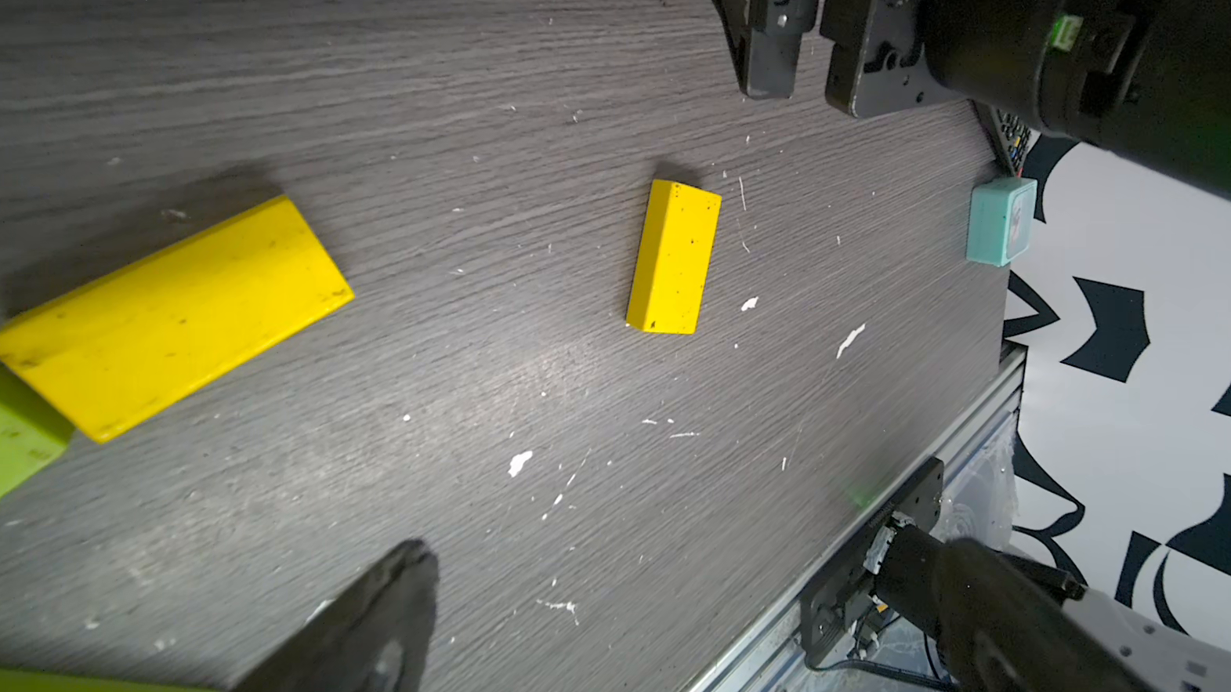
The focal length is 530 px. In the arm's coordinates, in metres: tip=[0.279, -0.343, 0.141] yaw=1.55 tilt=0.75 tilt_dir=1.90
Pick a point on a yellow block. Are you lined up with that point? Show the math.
Yellow block: at (133, 340)
Going straight down, the gripper lands at: (447, 367)
Offset right in the image ≈ -0.073 m
Offset up in the image ≈ 0.030 m
Image right, in the arm's axes = (cos(yaw), sin(yaw)) = (cos(1.55), sin(1.55)) = (0.021, 1.000)
Image up, in the arm's axes = (-sin(yaw), cos(yaw)) = (-1.000, 0.021)
Move = offset right × image right + offset up × image up = -0.073 × (0.021, 1.000) + 0.030 × (-1.000, 0.021) = (-0.032, -0.072) m
New position = tip + move = (0.279, -0.343) + (-0.032, -0.072) = (0.247, -0.415) m
Distance to move = √((-0.032)² + (-0.072)²) = 0.079 m
Lined up (within 0.02 m)? 0.079 ≥ 0.02, so no
